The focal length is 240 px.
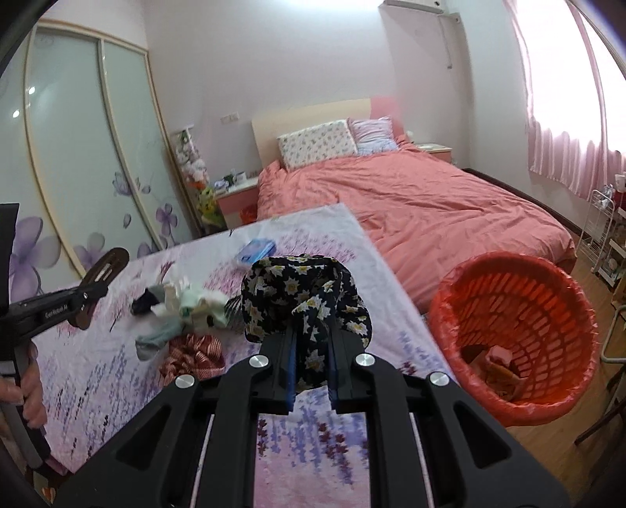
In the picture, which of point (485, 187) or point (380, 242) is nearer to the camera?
point (380, 242)

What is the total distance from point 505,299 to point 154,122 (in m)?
2.613

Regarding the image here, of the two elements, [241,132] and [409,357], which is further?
[241,132]

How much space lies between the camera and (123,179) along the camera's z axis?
1.237 metres

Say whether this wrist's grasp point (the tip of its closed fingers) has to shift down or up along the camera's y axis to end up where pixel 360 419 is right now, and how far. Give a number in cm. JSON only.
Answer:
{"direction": "down", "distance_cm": 10.5}

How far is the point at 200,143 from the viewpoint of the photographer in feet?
6.524

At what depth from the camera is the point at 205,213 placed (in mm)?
2175

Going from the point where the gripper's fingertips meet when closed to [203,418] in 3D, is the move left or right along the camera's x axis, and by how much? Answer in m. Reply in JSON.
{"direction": "left", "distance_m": 0.036}

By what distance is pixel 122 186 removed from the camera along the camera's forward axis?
4.014 ft

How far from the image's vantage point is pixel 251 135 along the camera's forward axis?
205.0cm

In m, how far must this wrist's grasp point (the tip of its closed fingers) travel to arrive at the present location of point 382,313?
0.158

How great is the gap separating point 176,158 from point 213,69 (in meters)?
0.947

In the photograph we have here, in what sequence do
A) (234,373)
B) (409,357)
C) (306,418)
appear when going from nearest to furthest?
1. (234,373)
2. (306,418)
3. (409,357)

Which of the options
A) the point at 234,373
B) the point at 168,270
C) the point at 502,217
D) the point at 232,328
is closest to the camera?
the point at 234,373

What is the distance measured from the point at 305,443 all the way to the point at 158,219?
195.9 centimetres

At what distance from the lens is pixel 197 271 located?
0.431 m

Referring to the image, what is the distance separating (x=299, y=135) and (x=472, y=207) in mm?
1565

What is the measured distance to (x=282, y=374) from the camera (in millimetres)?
70

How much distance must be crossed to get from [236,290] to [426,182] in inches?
51.65

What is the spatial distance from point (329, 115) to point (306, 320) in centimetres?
232.0

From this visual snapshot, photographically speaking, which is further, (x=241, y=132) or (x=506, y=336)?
(x=241, y=132)

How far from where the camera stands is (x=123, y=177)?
1240mm

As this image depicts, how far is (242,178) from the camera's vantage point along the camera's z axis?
6.887ft

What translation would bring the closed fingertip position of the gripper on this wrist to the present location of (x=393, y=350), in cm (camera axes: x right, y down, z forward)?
(8.1, 5.9, 9.2)

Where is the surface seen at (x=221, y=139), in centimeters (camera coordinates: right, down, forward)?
(-87.9, -111.8, 201.3)

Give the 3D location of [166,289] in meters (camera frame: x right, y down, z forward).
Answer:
(-0.215, 0.050, 0.308)

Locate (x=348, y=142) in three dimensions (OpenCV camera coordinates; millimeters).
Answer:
(318, -1003, 1972)
